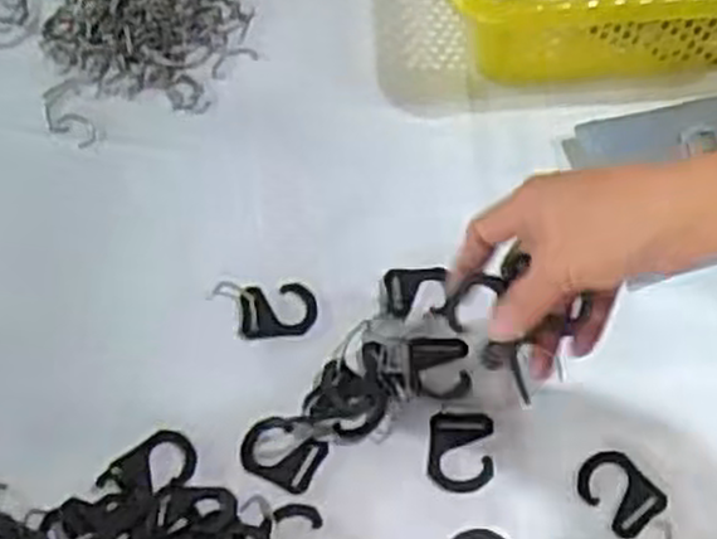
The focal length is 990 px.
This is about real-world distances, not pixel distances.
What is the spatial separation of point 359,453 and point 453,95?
259 mm

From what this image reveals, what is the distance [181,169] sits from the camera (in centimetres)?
63.5

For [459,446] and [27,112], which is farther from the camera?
[27,112]

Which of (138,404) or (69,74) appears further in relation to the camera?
(69,74)

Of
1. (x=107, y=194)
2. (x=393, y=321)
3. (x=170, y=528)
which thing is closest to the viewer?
(x=170, y=528)

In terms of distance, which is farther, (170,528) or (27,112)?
(27,112)

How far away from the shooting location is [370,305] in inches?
22.88

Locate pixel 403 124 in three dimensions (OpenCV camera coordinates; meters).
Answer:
(0.029, -0.095, 0.649)

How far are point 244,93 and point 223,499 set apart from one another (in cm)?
27.9

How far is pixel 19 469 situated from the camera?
21.22 inches

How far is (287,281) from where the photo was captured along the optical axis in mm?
593

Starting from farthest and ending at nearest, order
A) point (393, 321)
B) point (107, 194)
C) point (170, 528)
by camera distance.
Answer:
point (107, 194), point (393, 321), point (170, 528)

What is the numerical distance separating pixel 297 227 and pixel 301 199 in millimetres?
20

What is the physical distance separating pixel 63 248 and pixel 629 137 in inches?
14.04

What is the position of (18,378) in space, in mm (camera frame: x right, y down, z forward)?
(-195, 62, 569)

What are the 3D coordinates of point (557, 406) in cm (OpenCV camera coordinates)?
(11.0, 7.5, 54.4)

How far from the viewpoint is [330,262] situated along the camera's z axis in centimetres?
59.9

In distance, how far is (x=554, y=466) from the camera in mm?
530

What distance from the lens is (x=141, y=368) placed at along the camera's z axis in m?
0.571

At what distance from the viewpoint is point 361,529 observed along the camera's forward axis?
51.2cm

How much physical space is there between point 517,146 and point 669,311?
151 millimetres

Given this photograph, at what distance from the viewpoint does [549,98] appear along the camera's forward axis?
25.95 inches

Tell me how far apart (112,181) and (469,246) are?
0.263 metres
